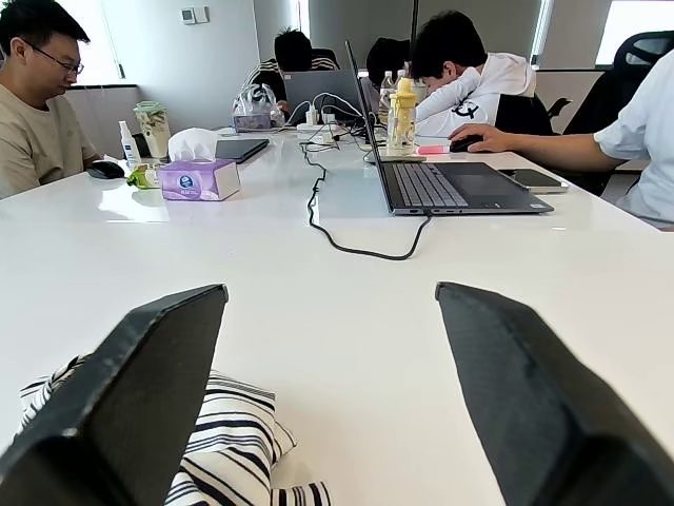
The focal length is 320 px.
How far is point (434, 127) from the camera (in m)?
1.187
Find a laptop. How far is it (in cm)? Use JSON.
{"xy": [464, 187], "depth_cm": 63.8}
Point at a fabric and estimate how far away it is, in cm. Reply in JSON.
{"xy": [45, 147], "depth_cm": 91.4}
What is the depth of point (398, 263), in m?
0.403
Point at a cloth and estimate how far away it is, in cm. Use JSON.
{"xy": [642, 131], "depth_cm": 79.2}
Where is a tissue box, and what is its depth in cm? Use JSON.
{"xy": [185, 179], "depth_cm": 61.6}
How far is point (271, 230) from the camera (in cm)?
50.8
